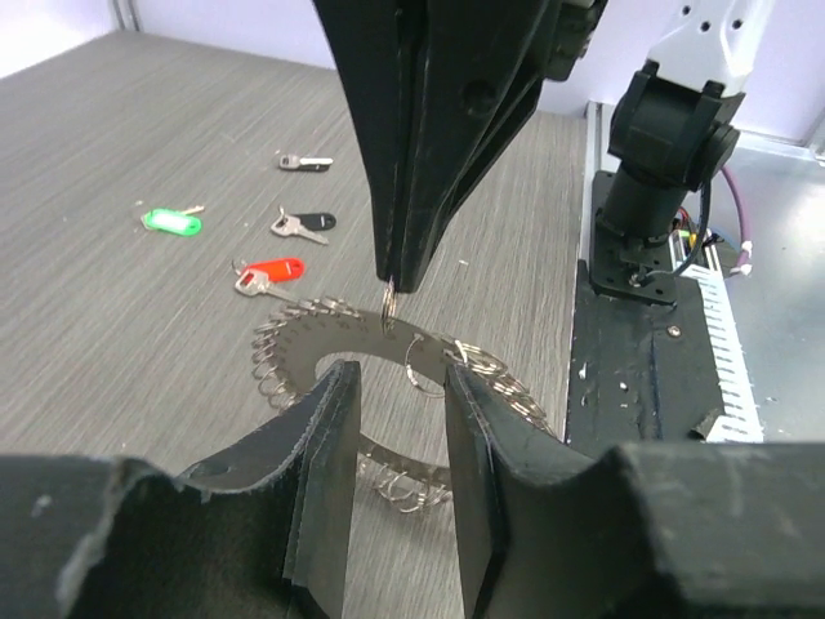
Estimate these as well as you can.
(1) Relative to the red key @ (285, 270), is the camera's pointing error a leftward one?
Solution: No.
(2) If the black key @ (316, 222) were moved to the opposite side of the gripper, would it then be to the left of the gripper from the camera's view?
Solution: No.
